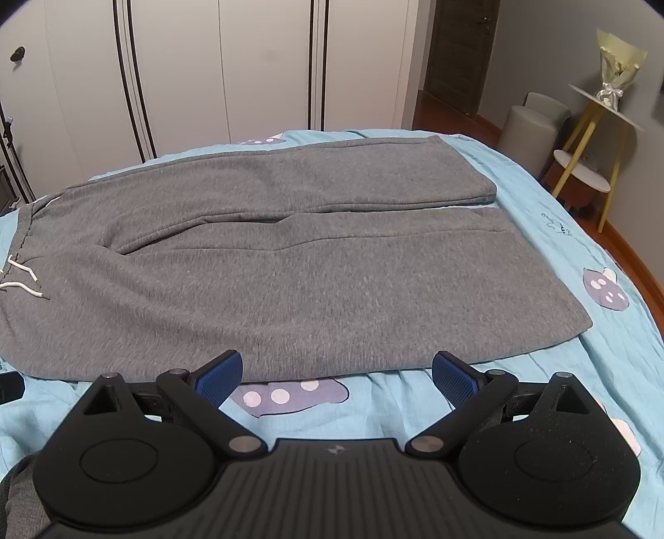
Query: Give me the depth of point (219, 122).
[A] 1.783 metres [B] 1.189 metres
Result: B
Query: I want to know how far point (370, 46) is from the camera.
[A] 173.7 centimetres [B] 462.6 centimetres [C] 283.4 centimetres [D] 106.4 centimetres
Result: D
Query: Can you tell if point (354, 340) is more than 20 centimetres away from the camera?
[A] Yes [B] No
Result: A
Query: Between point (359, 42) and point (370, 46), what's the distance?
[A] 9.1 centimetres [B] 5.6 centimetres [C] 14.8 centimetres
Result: B
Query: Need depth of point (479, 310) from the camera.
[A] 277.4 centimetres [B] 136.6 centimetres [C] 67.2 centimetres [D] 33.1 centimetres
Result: D
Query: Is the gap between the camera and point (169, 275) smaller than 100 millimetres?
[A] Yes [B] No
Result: B
